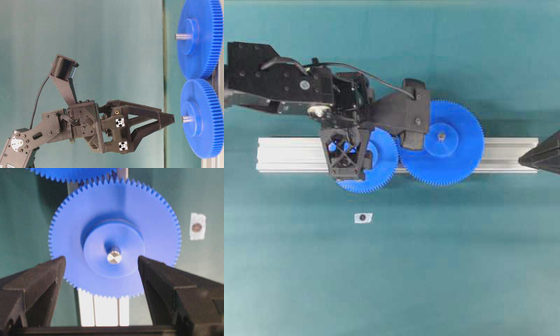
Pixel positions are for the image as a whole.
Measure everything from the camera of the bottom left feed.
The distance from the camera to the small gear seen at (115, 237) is 19.6 cm.
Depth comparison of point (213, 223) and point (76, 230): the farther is point (213, 223).
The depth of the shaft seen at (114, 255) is 19.2 cm.
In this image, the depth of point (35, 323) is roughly 12.3 cm.
